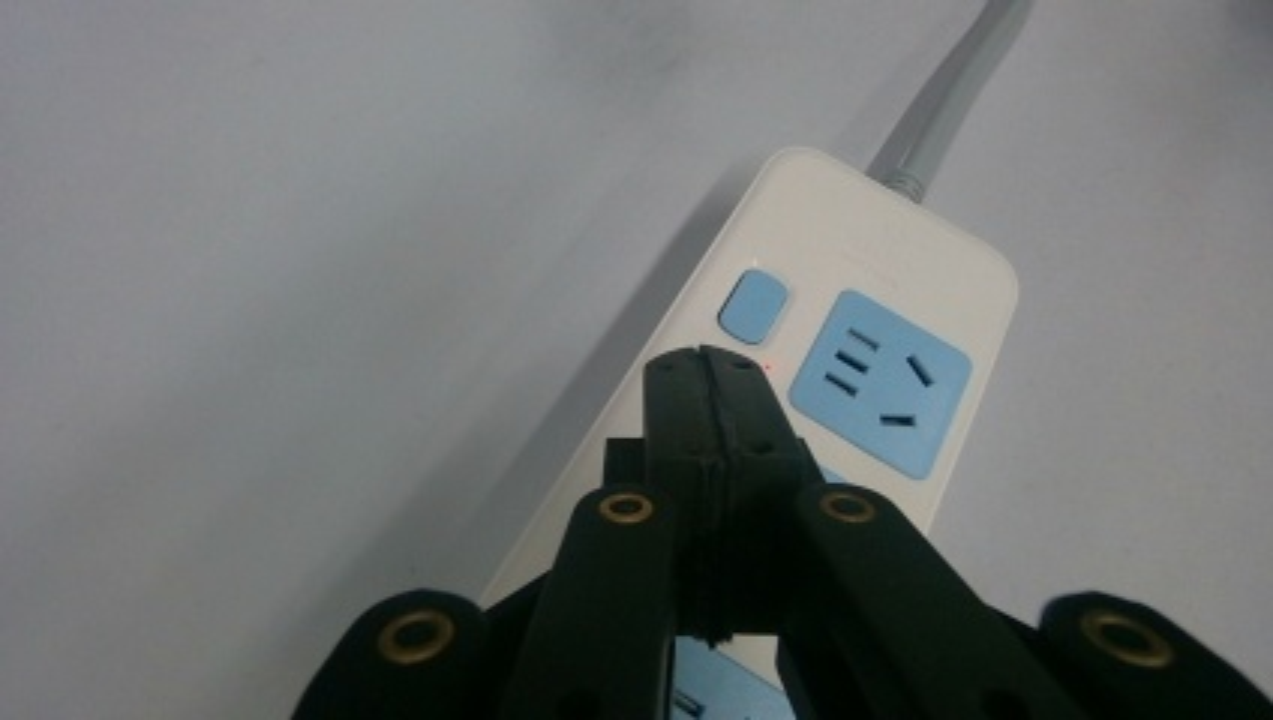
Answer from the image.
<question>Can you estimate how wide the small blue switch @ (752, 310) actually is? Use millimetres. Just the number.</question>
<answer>11</answer>
